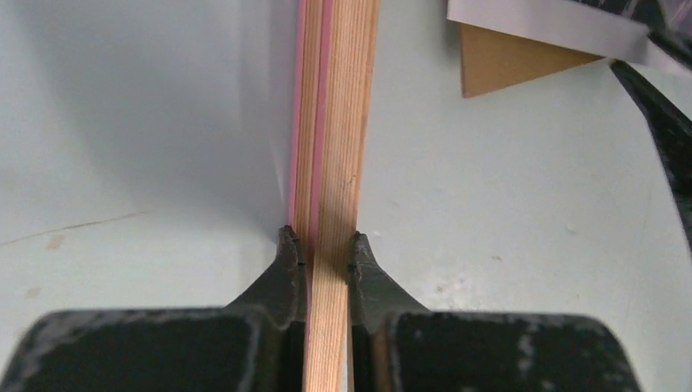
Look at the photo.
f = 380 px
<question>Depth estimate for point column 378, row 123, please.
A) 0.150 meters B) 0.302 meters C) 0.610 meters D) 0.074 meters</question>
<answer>A) 0.150 meters</answer>
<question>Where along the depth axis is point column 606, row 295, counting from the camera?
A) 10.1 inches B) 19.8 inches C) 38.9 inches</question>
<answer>A) 10.1 inches</answer>
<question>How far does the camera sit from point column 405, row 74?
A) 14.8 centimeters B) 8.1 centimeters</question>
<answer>A) 14.8 centimeters</answer>
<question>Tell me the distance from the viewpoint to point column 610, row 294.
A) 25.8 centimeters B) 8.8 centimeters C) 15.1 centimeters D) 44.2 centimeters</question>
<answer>A) 25.8 centimeters</answer>
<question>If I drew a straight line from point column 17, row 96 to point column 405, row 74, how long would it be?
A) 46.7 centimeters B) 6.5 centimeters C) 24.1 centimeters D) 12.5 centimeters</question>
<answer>D) 12.5 centimeters</answer>
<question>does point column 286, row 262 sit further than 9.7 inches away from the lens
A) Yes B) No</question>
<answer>B) No</answer>
